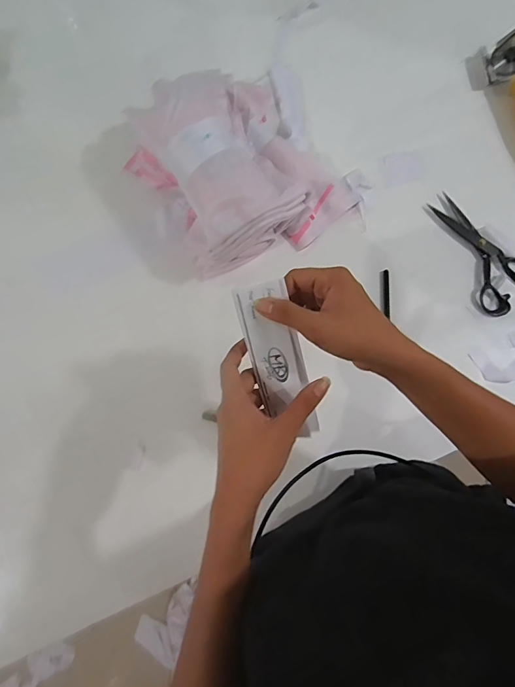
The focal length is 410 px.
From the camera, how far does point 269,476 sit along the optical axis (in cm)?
35.5

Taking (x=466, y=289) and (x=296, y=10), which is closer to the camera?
(x=466, y=289)

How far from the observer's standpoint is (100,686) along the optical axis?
1287 millimetres

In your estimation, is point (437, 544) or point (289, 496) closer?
point (437, 544)

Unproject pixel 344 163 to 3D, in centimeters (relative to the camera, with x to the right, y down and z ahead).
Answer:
(14.5, -30.2, 68.2)

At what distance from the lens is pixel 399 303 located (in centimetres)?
62.9

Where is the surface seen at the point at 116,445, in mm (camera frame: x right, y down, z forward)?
(-205, 147, 589)

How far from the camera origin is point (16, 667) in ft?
4.210

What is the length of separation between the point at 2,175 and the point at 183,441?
55.3 centimetres

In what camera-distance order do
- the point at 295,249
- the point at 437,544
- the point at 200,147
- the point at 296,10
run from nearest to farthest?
1. the point at 437,544
2. the point at 200,147
3. the point at 295,249
4. the point at 296,10

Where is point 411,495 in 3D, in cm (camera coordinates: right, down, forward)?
(13.9, 13.7, 36.7)

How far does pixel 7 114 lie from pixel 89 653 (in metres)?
1.521

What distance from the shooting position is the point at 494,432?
0.358 m

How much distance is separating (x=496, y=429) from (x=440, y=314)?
30.4 centimetres

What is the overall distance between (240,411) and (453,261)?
0.467 metres

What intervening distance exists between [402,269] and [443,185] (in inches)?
6.33

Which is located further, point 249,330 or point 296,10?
point 296,10

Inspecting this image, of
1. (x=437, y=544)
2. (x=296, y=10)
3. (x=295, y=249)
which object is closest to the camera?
(x=437, y=544)

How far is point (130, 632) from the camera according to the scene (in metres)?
1.299

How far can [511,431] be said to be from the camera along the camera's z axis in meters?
0.357

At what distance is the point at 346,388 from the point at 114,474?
1.167ft

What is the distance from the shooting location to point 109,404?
23.70 inches

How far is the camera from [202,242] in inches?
22.52
